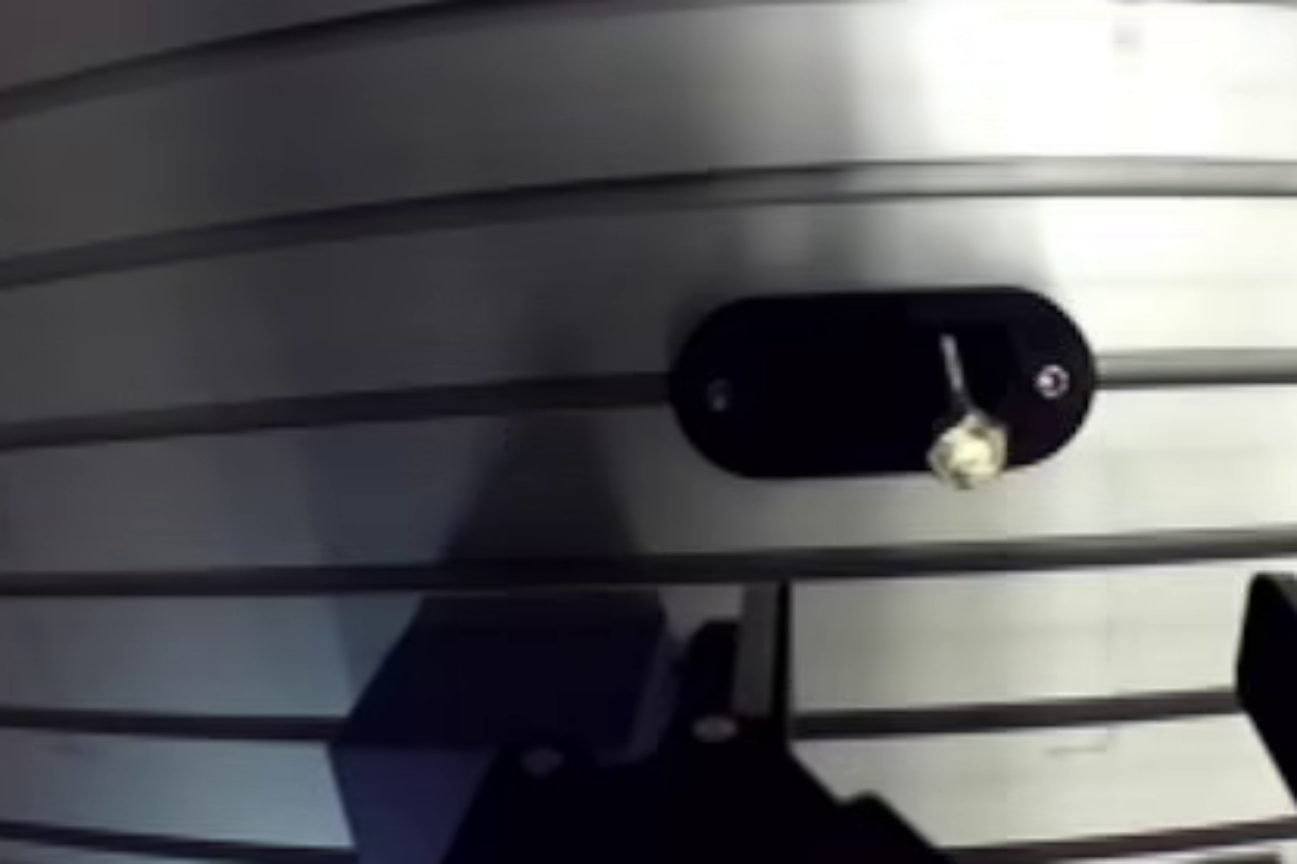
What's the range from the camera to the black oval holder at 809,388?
It's roughly 0.292 m from the lens.
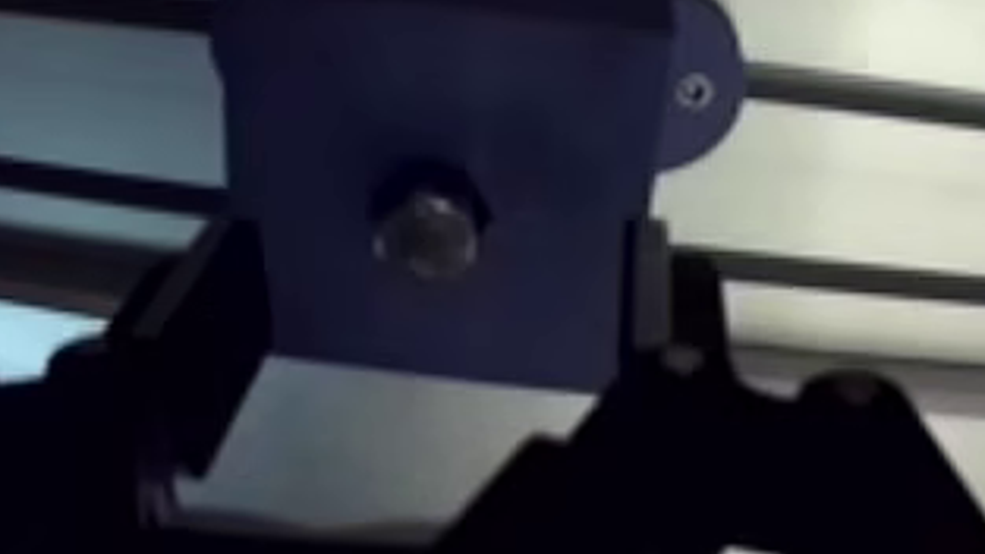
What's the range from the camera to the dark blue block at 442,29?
It's roughly 0.190 m from the lens.
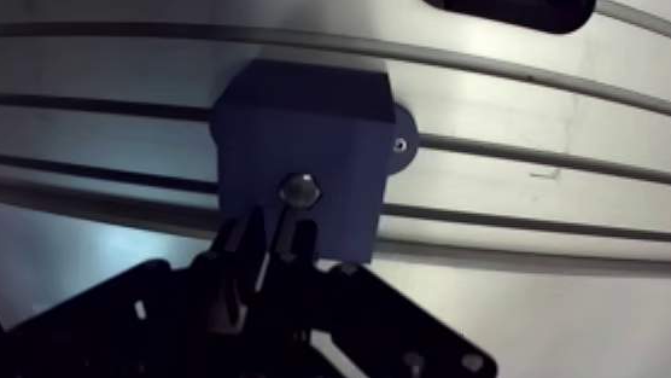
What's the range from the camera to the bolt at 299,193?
It's roughly 0.201 m from the lens.
